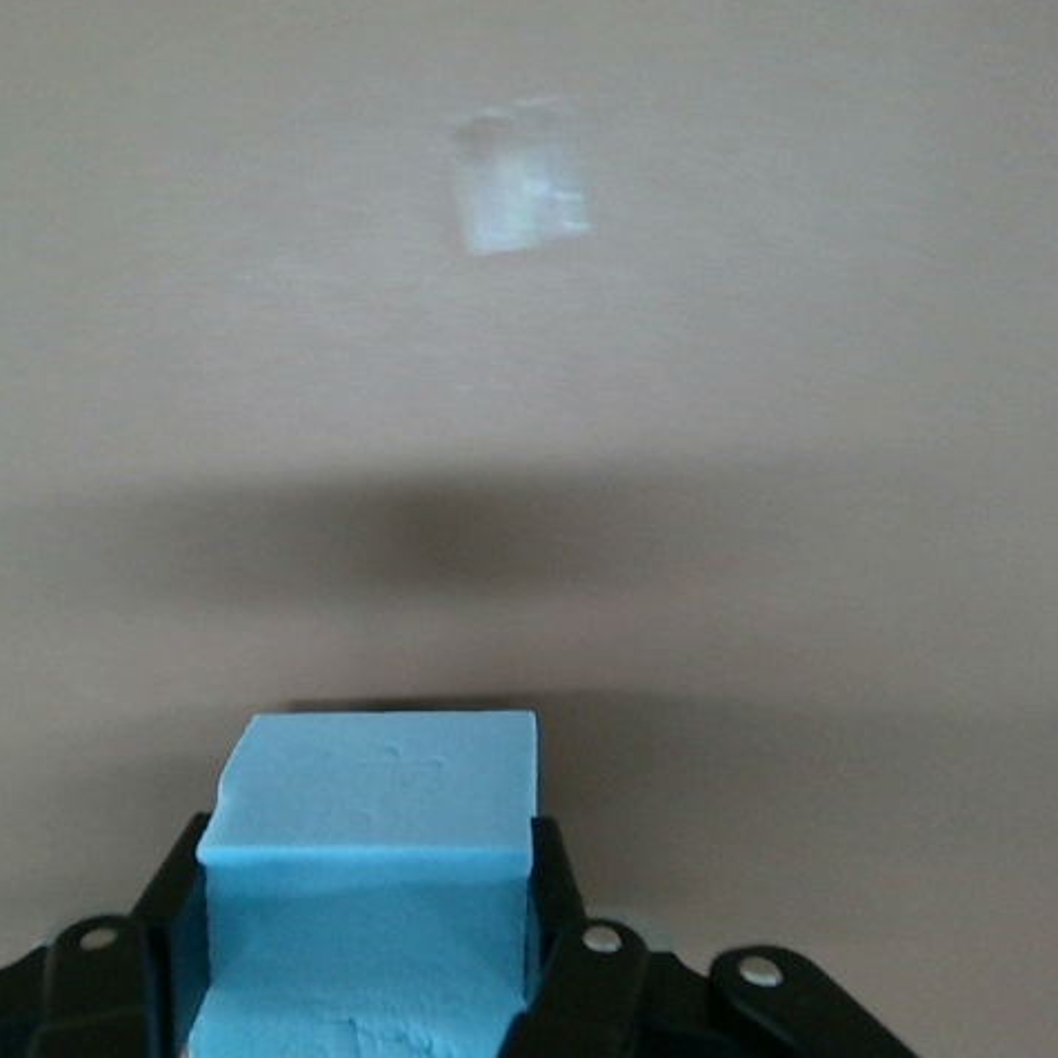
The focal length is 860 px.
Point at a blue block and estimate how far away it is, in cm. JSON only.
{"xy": [367, 845], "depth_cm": 13.7}
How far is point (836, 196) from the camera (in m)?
0.176
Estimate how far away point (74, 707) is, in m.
0.205
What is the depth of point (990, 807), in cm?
19.9
